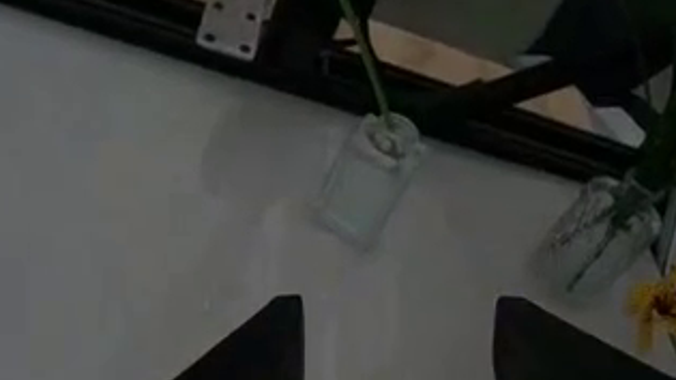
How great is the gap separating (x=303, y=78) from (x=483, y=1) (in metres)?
2.518

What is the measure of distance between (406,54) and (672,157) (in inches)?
12.89

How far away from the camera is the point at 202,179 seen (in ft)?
1.655

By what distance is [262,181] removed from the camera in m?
0.525

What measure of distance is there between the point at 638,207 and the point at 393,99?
0.752 ft

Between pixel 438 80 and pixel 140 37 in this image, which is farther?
pixel 438 80

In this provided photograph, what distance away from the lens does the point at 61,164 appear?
18.35 inches

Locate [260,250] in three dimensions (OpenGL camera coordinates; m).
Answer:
(-0.053, -0.041, -0.476)

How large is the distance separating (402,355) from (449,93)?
27.0 cm

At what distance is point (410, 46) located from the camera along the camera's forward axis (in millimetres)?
744

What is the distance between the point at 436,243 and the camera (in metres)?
0.548

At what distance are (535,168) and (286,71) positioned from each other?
0.257 meters

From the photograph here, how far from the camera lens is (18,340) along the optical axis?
369mm

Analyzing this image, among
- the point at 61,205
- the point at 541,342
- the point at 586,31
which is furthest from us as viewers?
the point at 586,31

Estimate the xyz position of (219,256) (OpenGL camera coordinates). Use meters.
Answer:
(-0.078, -0.044, -0.460)

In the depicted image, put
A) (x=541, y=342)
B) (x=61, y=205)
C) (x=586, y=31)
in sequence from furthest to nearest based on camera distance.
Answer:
(x=586, y=31)
(x=61, y=205)
(x=541, y=342)

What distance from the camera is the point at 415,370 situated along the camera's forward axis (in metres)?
0.451

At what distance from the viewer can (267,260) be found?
0.472 metres

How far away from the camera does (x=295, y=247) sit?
489 mm

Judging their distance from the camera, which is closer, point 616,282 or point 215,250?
point 215,250

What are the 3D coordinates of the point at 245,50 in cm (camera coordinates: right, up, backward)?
(-8.0, 12.0, -60.4)

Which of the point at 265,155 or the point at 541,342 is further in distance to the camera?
the point at 265,155

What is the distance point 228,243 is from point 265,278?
0.035m
